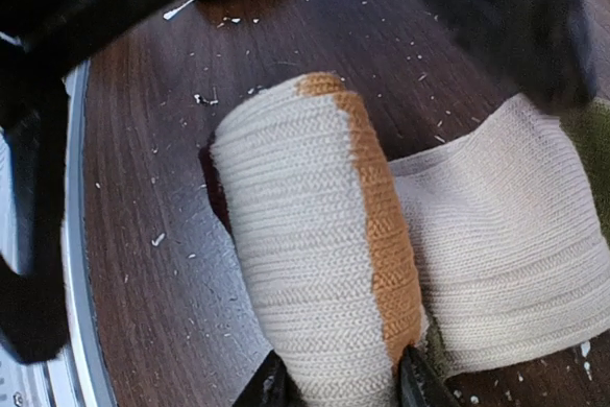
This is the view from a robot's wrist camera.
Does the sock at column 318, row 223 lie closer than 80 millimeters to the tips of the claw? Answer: yep
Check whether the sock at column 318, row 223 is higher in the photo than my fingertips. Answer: yep
